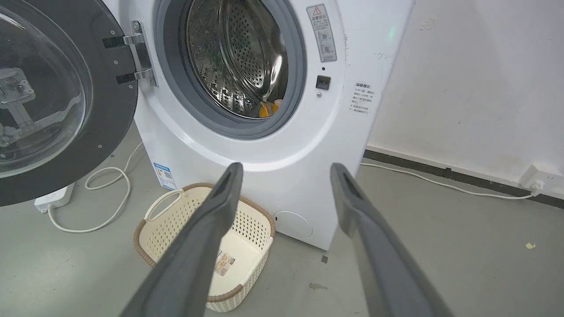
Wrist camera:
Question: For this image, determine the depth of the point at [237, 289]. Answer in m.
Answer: The depth is 0.397 m.

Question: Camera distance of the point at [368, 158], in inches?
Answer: The camera is 38.9 in from the point at [368, 158].

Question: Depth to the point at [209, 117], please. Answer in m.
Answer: Around 0.523 m.

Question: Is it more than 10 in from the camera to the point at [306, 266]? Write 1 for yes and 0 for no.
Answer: 1

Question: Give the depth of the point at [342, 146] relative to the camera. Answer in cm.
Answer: Maybe 39.5 cm.

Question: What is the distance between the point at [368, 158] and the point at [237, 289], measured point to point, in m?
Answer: Roughly 0.798 m.

